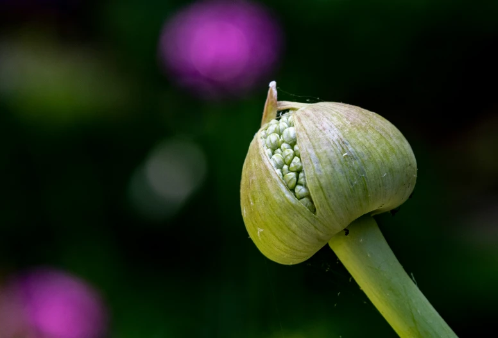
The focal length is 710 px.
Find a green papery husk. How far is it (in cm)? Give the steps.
Location: (333, 179)
Opposite edges: (248, 231), (398, 130)
Apparent size = √((398 - 248)² + (231 - 130)²) = 181 px
Physical size ≈ 4.2 cm
Distance = focal length × physical size / apparent size = 710 × 4.2 / 181 = 16.5 cm
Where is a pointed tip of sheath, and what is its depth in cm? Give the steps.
Location: (270, 104)
Opposite edges: (267, 122), (274, 81)
Apparent size = √((274 - 267)² + (122 - 81)²) = 42 px
Physical size ≈ 1.1 cm
Distance = focal length × physical size / apparent size = 710 × 1.1 / 42 = 18.6 cm
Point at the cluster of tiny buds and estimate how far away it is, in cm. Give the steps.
Location: (287, 156)
Opposite edges: (274, 119), (311, 211)
Apparent size = √((311 - 274)² + (211 - 119)²) = 99 px
Physical size ≈ 2.4 cm
Distance = focal length × physical size / apparent size = 710 × 2.4 / 99 = 17.2 cm
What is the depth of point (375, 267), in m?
0.17
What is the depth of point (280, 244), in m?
0.17
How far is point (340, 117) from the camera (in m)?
0.17
